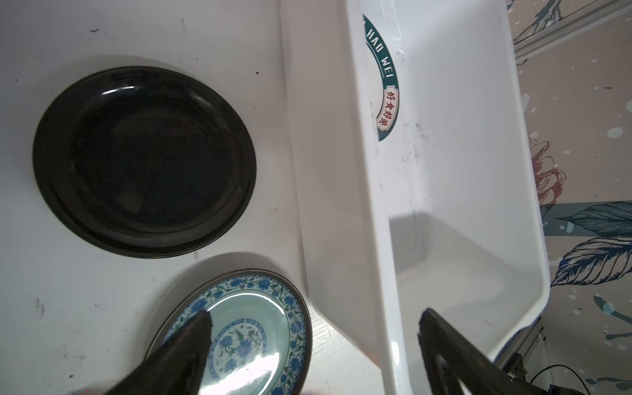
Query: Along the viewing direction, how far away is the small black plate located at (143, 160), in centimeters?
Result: 18.7
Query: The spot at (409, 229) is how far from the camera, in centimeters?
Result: 37.3
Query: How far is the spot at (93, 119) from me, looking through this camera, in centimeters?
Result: 16.7
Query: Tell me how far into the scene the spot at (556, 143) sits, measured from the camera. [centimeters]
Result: 60.9
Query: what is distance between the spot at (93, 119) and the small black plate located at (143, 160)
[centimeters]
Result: 4.0
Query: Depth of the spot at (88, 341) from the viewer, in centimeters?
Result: 16.4
